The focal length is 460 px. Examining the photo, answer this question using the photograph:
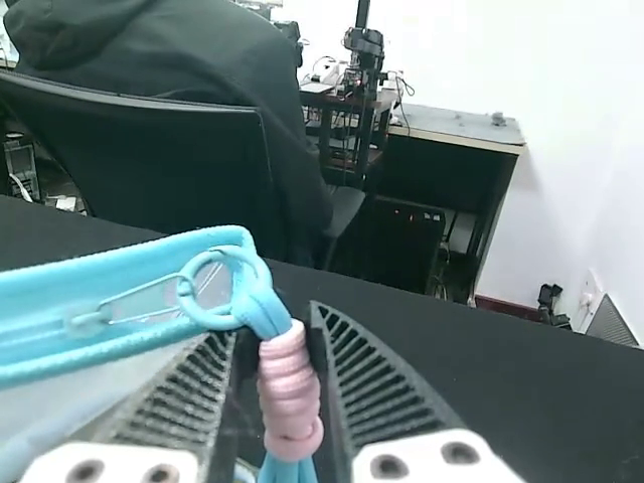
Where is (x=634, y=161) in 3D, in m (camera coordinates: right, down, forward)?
(0.903, -0.214, 1.290)

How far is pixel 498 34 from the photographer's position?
1.466m

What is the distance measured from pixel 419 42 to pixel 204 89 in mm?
1177

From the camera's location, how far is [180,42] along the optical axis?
0.594 meters

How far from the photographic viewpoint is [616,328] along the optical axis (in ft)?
4.009

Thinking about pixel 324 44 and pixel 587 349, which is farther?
pixel 324 44

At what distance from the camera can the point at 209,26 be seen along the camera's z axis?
610 millimetres

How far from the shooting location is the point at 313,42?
5.287 ft

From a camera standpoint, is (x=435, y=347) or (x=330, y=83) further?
(x=330, y=83)

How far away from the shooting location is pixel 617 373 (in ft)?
1.158

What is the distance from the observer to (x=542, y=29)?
4.624 feet

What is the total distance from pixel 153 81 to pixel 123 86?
0.148ft

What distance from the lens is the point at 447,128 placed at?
1.419 m

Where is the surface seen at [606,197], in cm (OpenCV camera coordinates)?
(91.1, -12.3, 143.1)

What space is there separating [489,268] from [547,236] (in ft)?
0.761

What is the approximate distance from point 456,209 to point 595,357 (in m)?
1.300

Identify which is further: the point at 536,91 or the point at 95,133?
the point at 536,91

